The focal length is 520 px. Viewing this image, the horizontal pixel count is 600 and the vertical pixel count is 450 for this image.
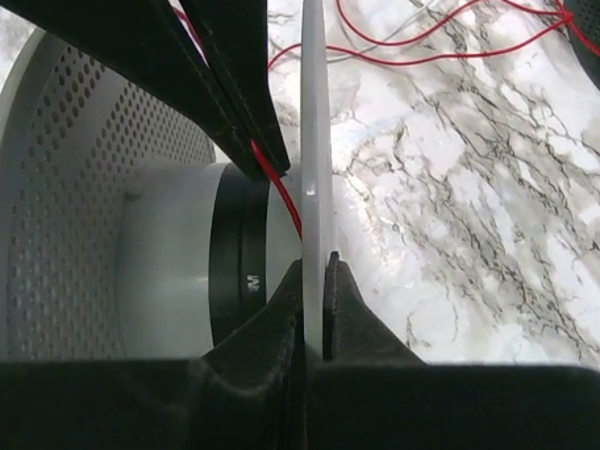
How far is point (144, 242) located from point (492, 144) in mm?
221

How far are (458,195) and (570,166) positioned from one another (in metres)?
0.070

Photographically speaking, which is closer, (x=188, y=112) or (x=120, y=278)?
(x=188, y=112)

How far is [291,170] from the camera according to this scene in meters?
0.183

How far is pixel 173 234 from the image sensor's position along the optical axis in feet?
0.536

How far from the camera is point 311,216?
0.106m

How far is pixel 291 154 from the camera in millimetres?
315

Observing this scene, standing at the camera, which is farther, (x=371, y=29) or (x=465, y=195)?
(x=371, y=29)

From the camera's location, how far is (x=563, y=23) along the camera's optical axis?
312mm

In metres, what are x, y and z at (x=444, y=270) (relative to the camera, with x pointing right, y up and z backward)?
(0.082, -0.026, -0.288)

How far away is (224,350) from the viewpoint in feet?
0.287

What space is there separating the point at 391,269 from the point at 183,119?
144 mm

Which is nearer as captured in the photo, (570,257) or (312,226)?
(312,226)

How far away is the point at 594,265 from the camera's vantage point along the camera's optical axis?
0.912ft

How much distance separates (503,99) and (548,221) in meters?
0.080

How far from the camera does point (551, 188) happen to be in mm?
291

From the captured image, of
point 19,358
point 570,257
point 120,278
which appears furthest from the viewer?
point 570,257

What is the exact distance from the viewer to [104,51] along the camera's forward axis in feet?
0.298

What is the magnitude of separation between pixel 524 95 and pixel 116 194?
252mm

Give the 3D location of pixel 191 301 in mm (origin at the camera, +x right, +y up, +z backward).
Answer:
(-32, -23, -160)

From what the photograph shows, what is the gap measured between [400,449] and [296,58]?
1.056 feet

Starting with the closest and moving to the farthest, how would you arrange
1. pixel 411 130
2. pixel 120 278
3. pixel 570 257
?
1. pixel 120 278
2. pixel 570 257
3. pixel 411 130

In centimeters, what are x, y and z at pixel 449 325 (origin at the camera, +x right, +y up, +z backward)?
(8.2, -5.5, -28.1)
